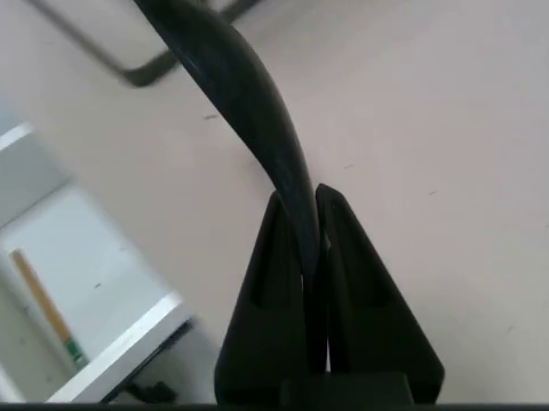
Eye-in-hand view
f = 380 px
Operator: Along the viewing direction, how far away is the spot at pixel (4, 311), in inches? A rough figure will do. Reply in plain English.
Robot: About 20 in from the camera.
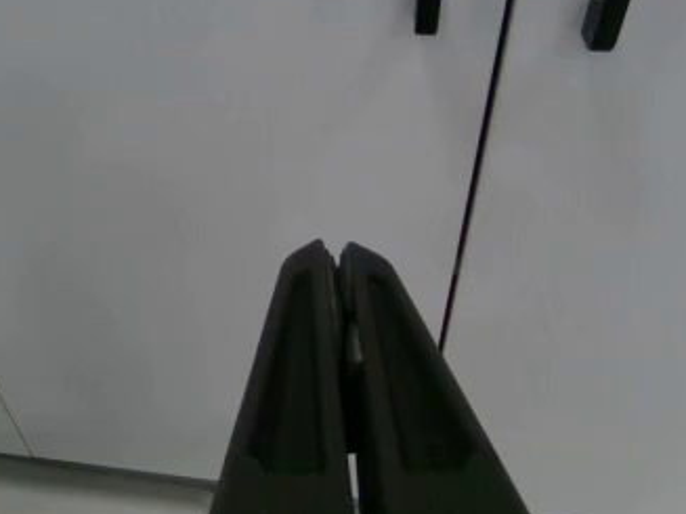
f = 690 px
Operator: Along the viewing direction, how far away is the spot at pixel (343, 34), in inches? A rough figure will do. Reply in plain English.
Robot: About 14 in from the camera.
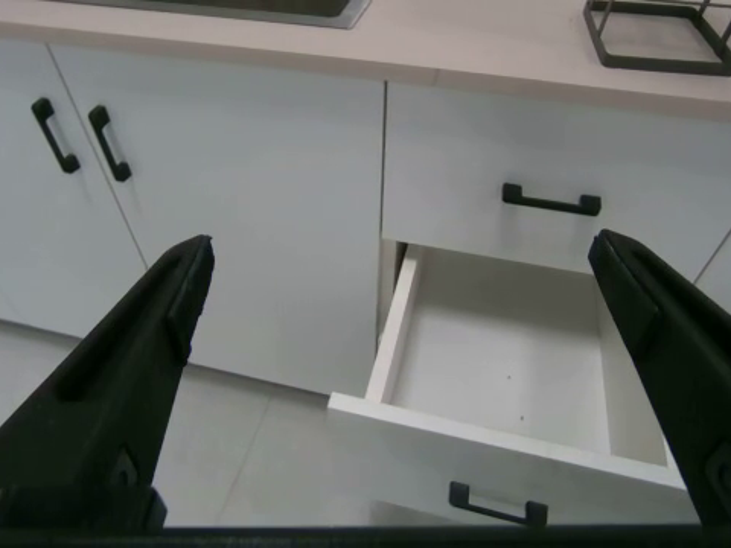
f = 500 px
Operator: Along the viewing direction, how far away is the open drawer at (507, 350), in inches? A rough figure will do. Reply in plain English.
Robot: About 28 in from the camera.
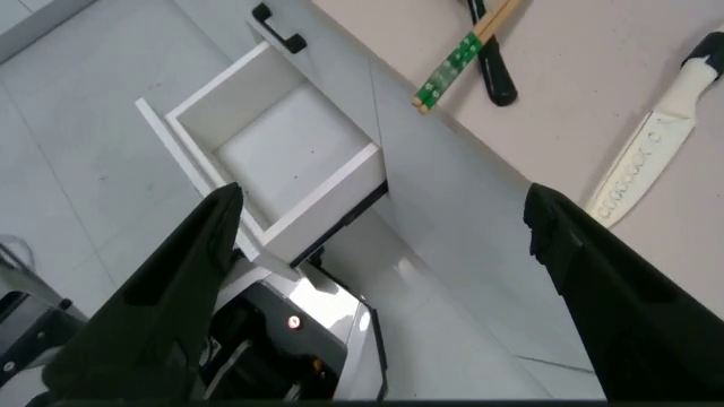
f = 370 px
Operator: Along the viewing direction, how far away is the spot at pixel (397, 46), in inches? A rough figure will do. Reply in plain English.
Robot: About 12 in from the camera.
